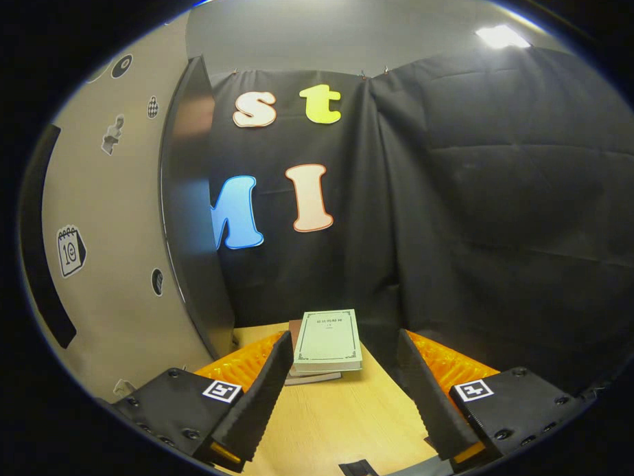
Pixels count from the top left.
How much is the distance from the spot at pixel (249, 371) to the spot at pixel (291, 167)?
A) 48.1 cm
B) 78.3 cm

B

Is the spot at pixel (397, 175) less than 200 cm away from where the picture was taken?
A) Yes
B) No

A

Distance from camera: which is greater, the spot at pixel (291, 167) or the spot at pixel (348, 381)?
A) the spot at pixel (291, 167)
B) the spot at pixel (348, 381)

A

